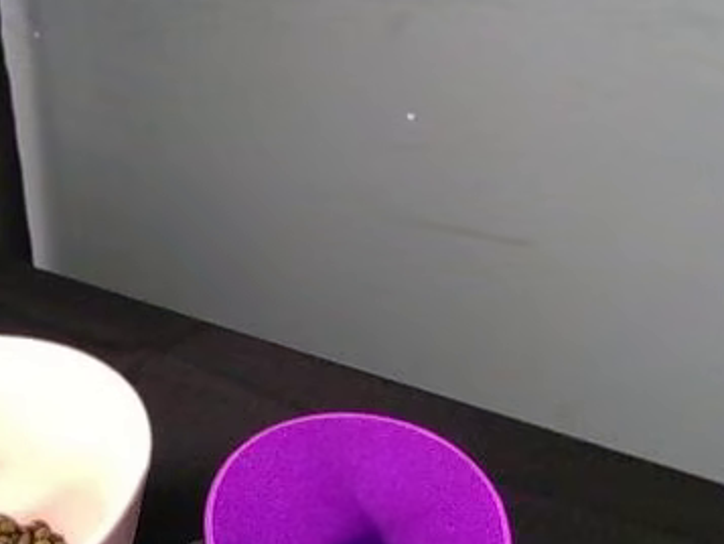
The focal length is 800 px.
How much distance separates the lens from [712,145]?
58.6 centimetres

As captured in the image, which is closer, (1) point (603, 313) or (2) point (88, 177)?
(1) point (603, 313)

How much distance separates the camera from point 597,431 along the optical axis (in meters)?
0.722

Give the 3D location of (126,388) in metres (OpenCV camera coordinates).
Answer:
(-0.070, 0.035, 0.233)

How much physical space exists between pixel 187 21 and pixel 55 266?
38.2 cm

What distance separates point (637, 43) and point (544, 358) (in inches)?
10.83

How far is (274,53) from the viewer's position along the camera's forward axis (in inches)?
27.61

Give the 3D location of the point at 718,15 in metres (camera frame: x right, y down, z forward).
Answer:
(0.236, -0.171, 0.551)

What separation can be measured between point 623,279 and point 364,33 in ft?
0.945

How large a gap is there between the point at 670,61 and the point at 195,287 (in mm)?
516

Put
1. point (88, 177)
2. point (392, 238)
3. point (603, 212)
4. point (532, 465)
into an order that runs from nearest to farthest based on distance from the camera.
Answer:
point (532, 465), point (603, 212), point (392, 238), point (88, 177)

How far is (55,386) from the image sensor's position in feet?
0.825

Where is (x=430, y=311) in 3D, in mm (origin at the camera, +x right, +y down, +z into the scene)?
(62, 36, 745)

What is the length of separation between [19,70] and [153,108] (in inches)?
7.19

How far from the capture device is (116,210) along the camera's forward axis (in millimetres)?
866

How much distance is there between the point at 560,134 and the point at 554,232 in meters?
0.081

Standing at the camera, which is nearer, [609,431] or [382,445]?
[382,445]

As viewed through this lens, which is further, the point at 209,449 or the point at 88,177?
the point at 88,177

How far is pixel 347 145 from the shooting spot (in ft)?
2.325

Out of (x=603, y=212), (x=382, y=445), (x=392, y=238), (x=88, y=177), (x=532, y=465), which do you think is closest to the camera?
(x=382, y=445)

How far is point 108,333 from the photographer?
1.357 feet

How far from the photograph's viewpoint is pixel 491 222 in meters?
0.682

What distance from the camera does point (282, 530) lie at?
15.4 cm
